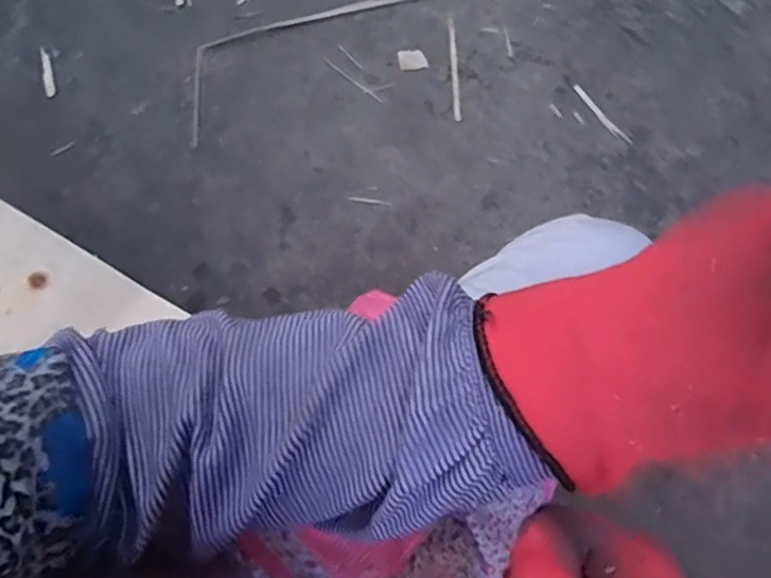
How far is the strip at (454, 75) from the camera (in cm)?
104.1
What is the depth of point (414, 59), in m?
1.042
